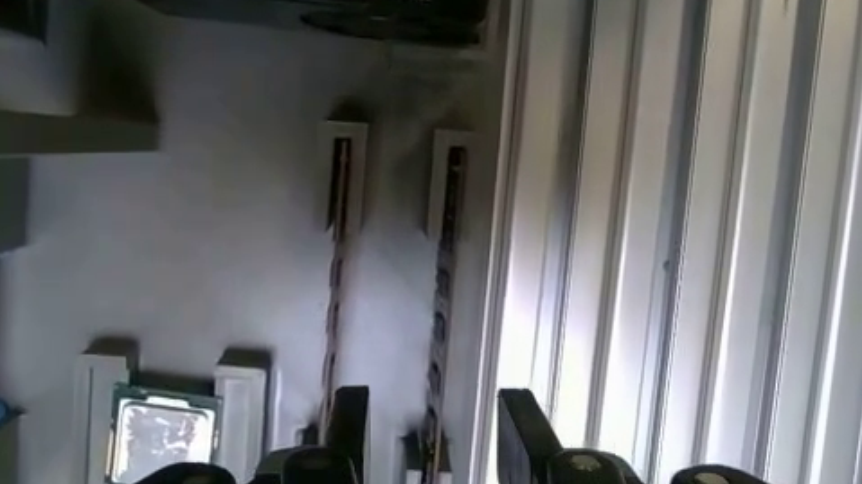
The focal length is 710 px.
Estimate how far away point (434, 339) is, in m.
0.25
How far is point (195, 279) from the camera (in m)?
0.24
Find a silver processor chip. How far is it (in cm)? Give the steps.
Pixel: (162, 429)
Opposite edges: (112, 435), (214, 444)
Size in pixels = √((214 − 112)² + (444 − 435)²) = 102 px
Physical size ≈ 3.5 cm
Distance from the camera = focal length × physical size ÷ size in pixels = 710 × 3.5 ÷ 102 = 24.4 cm
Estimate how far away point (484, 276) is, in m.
0.25
